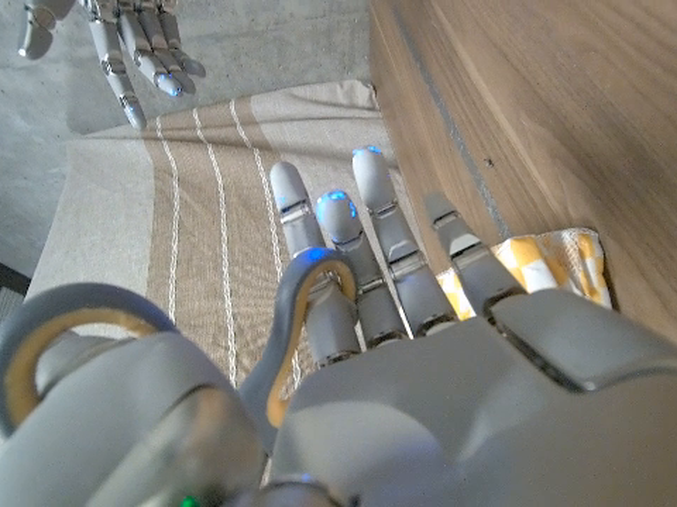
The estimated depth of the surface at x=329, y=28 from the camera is 81.0 cm.
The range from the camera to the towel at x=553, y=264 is 21.4 cm.
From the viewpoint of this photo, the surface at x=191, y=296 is 62.7 cm away.
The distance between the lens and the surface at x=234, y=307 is 60.9 cm.
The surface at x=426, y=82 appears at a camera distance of 49.2 cm.
